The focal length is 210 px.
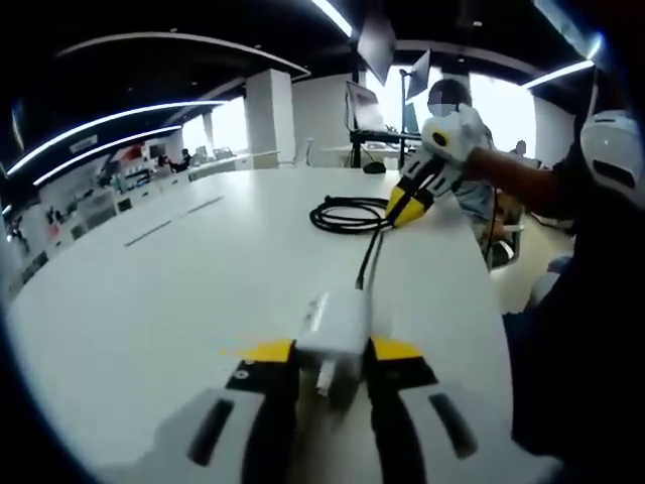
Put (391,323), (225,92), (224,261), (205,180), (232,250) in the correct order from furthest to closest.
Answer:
(225,92) → (205,180) → (232,250) → (224,261) → (391,323)

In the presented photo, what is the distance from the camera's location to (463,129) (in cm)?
20.9

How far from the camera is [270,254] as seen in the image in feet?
0.798

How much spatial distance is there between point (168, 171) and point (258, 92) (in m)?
2.520

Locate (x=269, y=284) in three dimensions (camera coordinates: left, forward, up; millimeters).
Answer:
(55, 193, -40)

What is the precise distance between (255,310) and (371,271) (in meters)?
0.113

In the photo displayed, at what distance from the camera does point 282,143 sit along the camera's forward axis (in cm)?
407.7

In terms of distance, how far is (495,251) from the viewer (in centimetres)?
81.3

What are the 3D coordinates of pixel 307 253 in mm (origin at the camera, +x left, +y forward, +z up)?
(22, 240, -12)

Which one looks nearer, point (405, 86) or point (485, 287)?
point (485, 287)

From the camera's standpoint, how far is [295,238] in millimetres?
277

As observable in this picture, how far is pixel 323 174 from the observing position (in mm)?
695

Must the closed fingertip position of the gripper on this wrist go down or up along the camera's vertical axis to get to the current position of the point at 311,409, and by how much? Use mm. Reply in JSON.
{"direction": "down", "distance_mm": 41}

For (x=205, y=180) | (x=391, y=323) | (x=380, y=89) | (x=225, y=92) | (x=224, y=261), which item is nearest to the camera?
(x=391, y=323)

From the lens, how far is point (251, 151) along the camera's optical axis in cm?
423.4

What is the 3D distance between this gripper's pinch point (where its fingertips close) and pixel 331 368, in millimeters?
38

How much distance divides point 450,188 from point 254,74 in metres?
4.961

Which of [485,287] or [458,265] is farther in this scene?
[458,265]

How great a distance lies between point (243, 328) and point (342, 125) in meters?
5.045

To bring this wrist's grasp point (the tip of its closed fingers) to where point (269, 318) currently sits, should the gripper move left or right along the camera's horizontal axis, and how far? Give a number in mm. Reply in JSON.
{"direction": "left", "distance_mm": 43}

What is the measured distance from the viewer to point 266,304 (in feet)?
0.558

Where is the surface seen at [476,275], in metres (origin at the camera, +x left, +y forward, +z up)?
(-0.153, 0.179, -0.034)

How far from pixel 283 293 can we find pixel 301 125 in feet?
17.684

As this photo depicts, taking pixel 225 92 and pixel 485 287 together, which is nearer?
pixel 485 287

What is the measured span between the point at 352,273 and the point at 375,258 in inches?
1.47

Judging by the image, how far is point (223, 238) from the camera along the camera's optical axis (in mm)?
290

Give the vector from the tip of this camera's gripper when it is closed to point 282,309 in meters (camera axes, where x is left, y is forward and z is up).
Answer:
(0.034, 0.040, -0.003)
